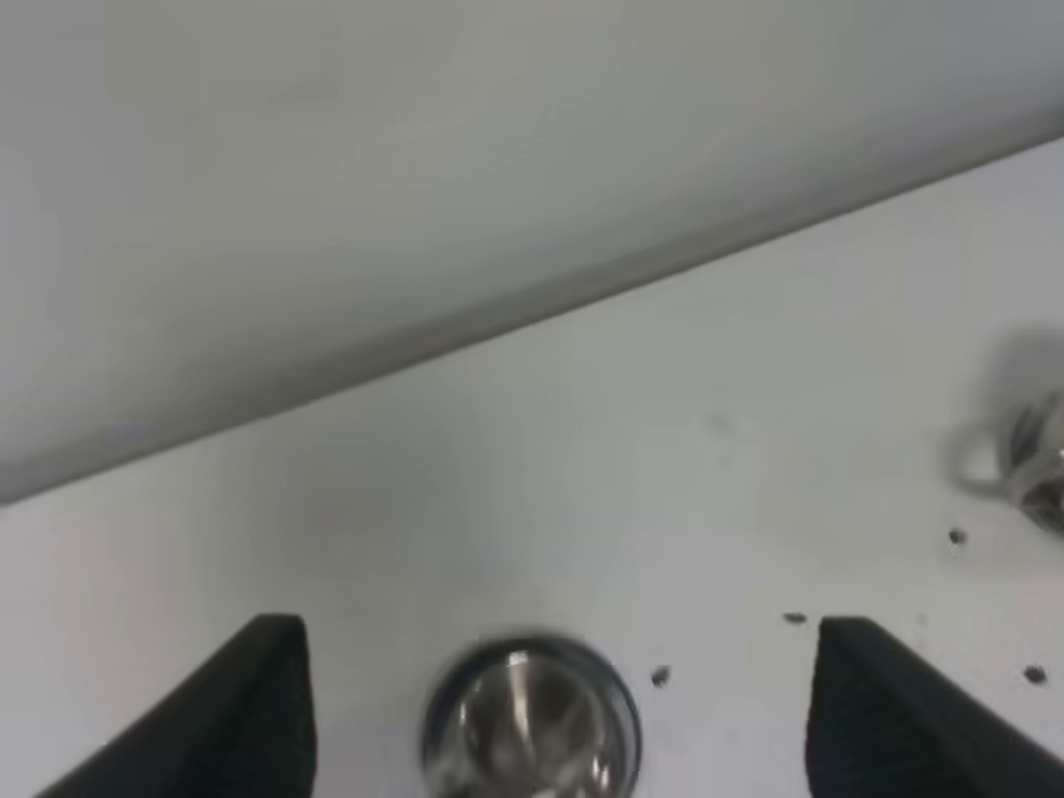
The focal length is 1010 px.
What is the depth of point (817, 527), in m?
0.497
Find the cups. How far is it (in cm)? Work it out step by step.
Location: (527, 729)
Opposite edges: (426, 716), (637, 716)
Span in the image = 637 - 426 = 211 px
True span ≈ 9.1 cm
Depth = focal length × true span / span in the image = 1010 × 9.1 / 211 = 43.6 cm
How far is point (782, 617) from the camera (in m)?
0.472
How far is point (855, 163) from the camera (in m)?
0.662
